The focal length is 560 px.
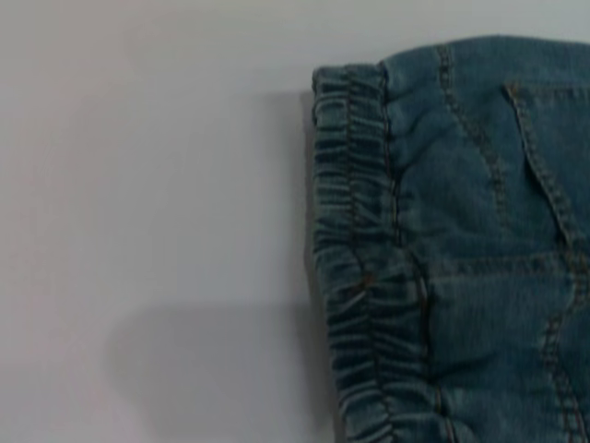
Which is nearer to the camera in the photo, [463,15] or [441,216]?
[441,216]

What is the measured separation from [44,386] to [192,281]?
7.5cm

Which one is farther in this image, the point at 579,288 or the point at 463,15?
the point at 463,15

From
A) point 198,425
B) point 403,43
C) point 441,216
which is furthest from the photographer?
point 403,43

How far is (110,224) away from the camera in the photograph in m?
0.28

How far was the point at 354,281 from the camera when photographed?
269 mm

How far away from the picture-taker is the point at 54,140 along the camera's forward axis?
295 mm

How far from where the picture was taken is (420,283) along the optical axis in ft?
0.88

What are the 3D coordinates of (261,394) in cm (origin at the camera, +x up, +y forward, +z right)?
(-7.4, 24.5, -1.2)

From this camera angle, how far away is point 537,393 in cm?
25.9

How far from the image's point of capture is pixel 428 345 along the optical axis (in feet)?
0.84

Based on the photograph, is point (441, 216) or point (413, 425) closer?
point (413, 425)

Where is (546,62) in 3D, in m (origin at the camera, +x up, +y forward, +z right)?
(0.109, 0.382, 0.174)

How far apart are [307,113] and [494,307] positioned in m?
0.15

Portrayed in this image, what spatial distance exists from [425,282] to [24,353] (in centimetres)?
18.1

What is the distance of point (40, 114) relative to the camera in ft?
0.99

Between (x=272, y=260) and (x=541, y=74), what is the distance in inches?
9.08

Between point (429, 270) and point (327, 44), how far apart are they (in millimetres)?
173

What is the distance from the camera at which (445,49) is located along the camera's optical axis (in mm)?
355

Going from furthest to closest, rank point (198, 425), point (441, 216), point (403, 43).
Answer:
point (403, 43) > point (441, 216) > point (198, 425)

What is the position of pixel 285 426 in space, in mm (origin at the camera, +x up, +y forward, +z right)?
(-86, 240, -1)

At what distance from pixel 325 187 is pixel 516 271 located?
10.3cm

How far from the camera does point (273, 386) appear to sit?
0.25 m
